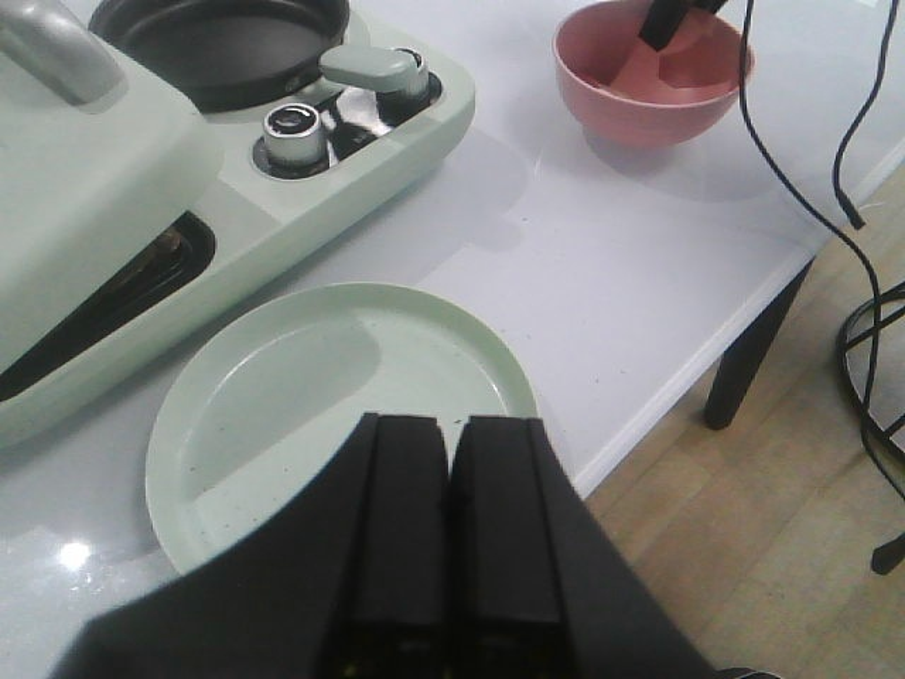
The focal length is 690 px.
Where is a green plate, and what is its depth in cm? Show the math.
Pixel: (324, 382)
Edge pixels: (146, 471), (488, 327)
Span in pixels = sqrt((488 - 146)^2 + (471 - 327)^2) = 371 px
True span: about 17.9 cm
Distance from the camera = focal length * true span / span in pixels = 690 * 17.9 / 371 = 33.3 cm
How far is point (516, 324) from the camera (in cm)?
39.9
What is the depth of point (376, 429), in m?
0.109
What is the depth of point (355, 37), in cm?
47.4
